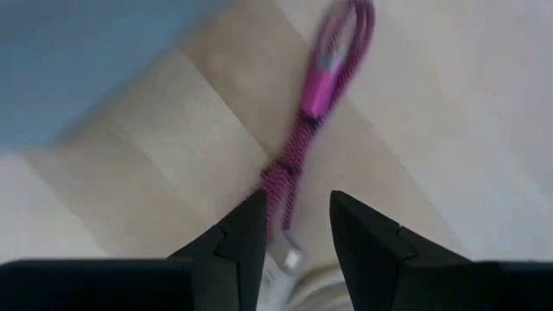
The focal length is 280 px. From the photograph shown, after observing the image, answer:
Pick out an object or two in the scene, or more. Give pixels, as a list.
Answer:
- pink cable [315,94]

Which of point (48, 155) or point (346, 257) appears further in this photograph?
point (48, 155)

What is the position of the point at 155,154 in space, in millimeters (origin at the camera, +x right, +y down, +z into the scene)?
(-57, 0, 136)

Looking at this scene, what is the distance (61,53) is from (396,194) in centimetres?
17.2

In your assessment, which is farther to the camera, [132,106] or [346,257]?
[132,106]

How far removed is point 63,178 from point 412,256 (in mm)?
152

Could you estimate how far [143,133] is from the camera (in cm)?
13.5

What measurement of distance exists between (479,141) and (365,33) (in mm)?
77

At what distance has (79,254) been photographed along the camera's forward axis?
0.455 ft

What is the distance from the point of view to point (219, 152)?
0.14 metres

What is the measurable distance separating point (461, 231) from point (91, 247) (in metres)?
0.18

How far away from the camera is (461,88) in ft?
0.44

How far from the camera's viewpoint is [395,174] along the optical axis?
139 mm

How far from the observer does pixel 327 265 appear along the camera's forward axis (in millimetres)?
142

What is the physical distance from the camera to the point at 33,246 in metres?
0.14

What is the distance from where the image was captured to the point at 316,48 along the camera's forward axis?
13.3cm

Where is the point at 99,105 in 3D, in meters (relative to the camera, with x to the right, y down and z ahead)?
(-0.082, -0.023, 0.131)
